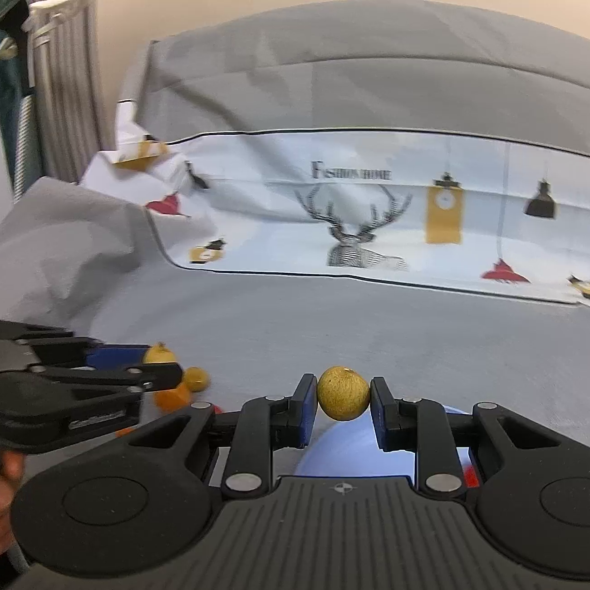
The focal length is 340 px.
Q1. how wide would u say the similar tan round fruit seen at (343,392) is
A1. 0.9 inches

